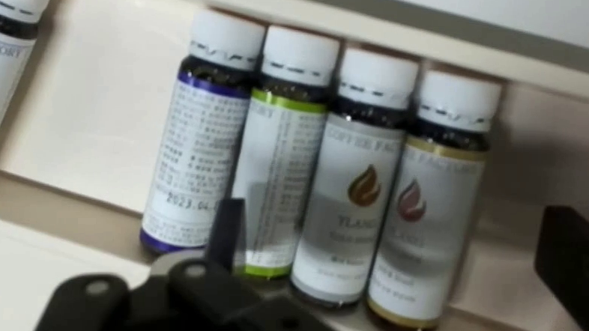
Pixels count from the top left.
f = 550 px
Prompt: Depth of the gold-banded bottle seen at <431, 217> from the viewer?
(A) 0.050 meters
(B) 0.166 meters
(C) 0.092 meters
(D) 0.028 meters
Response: B

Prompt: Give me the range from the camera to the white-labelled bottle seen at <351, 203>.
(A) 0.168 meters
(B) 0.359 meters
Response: A

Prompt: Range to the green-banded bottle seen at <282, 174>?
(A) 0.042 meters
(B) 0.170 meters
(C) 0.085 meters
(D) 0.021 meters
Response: B

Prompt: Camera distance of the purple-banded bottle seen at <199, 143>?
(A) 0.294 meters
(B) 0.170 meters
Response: B

